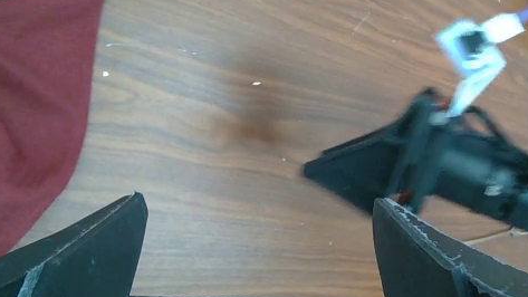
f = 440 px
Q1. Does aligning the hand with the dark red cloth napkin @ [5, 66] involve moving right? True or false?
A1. False

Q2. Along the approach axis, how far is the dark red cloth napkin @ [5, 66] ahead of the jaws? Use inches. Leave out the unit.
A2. 7.3

